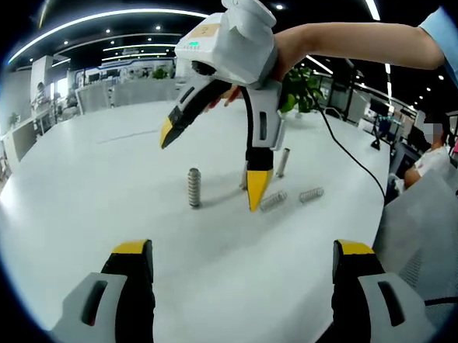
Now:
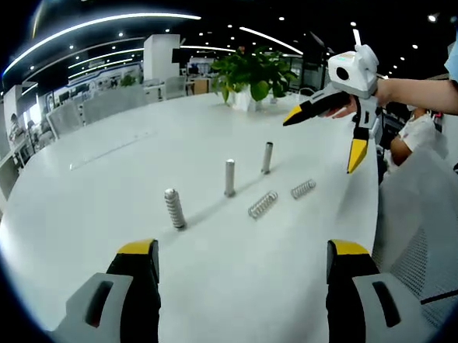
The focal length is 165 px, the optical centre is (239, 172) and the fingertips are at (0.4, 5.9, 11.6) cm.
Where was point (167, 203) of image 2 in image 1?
[189, 180]
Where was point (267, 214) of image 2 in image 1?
[274, 211]
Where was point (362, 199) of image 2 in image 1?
[365, 213]
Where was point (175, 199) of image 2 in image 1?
[197, 178]
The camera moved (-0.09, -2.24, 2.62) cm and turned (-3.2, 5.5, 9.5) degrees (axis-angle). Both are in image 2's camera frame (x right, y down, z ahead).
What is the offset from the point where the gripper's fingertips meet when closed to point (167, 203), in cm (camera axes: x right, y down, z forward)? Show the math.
Match in image 1: (189, 180)
Lens distortion: too large to triangulate
Depth ≈ 16.0 cm
Right of the camera ≈ -7.6 cm
Down from the camera ≈ 3.3 cm
Offset = (right, down, depth) - fingertips = (-7.6, 3.3, 16.0) - (0.4, 5.9, 11.6) = (-8.0, -2.6, 4.4) cm
Would closing now pinch that exact spot? no
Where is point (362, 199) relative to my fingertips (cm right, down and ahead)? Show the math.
Match in image 1: (365, 213)
Lens distortion: too large to triangulate
Depth ≈ 24.0 cm
Right of the camera ≈ 22.8 cm
Down from the camera ≈ 5.0 cm
Offset = (right, down, depth) - fingertips = (22.8, 5.0, 24.0) - (0.4, 5.9, 11.6) = (22.4, -0.9, 12.4) cm
Would closing now pinch that exact spot? no
